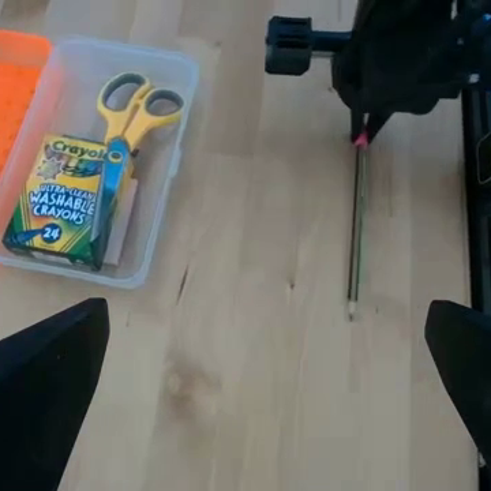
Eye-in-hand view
**from the fingertips, is the green-yellow crayon box at 66,197 under 18 cm away
(A) No (B) Yes**
(A)

